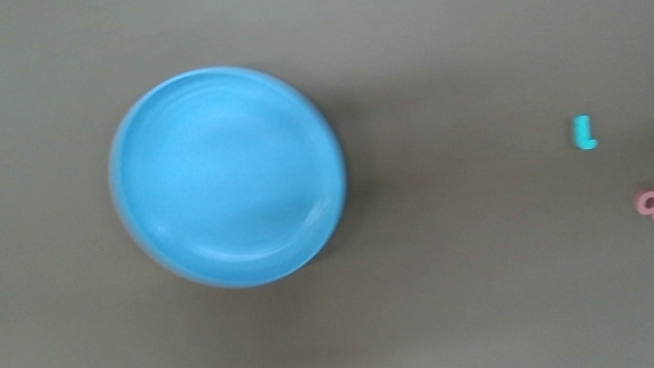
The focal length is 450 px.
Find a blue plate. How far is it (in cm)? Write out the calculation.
Location: (227, 170)
Endpoints: (110, 177), (345, 177)
Span in the image = 345 - 110 = 235 px
Real span ≈ 20.0 cm
Distance = focal length * real span / span in the image = 450 * 20.0 / 235 = 38.3 cm
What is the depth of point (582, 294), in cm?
46.2
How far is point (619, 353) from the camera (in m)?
0.493
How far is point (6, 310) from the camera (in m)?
0.449
